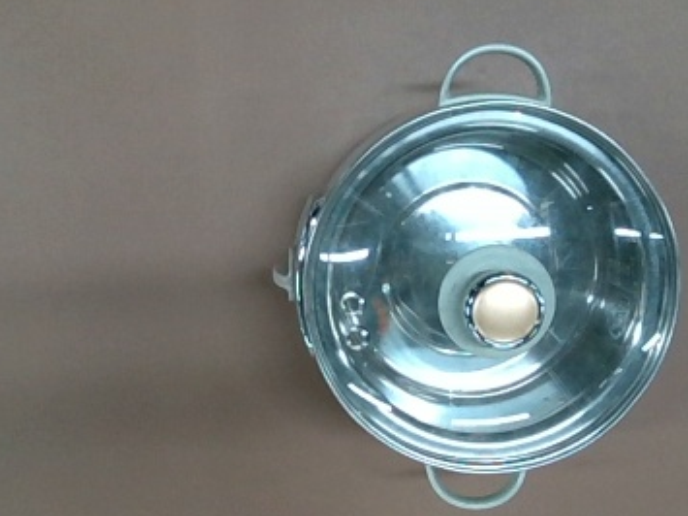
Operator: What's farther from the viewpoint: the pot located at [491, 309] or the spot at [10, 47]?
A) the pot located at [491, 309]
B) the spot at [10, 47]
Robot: B) the spot at [10, 47]
